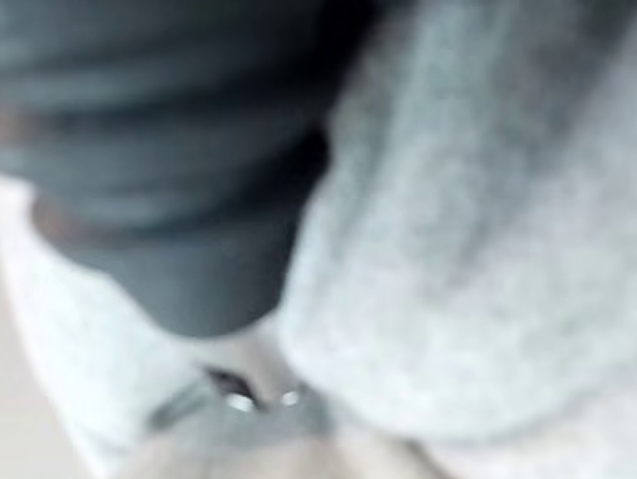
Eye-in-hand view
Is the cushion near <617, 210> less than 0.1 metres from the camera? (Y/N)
Y
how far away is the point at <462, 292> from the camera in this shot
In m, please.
about 0.079 metres
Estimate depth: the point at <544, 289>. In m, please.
about 0.074 metres
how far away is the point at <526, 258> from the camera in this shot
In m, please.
about 0.075 metres
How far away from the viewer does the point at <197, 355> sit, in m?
about 0.090 metres
